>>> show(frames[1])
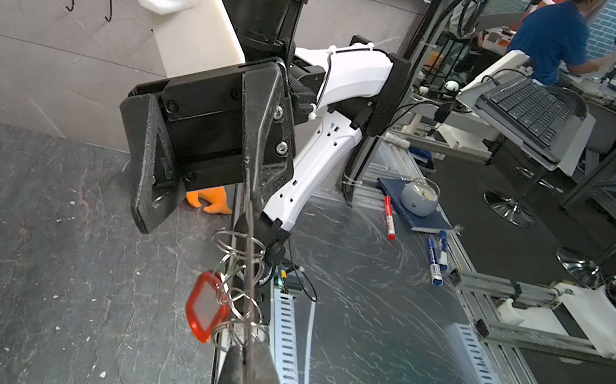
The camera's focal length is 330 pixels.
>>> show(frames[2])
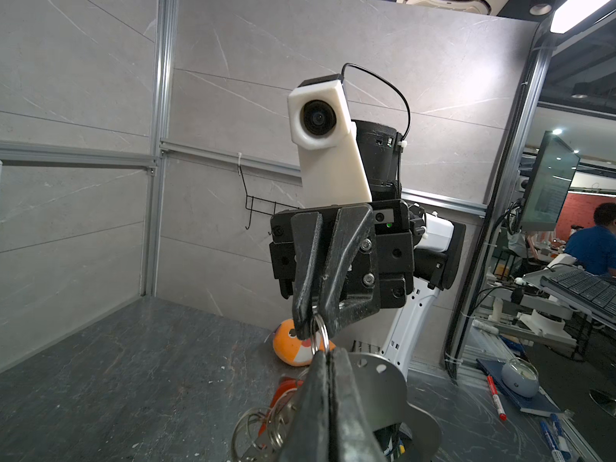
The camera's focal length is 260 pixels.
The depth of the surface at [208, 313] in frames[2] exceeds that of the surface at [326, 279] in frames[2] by 30.1 inches.
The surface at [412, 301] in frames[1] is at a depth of 29.2 inches.
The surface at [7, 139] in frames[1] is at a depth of 25.1 inches.
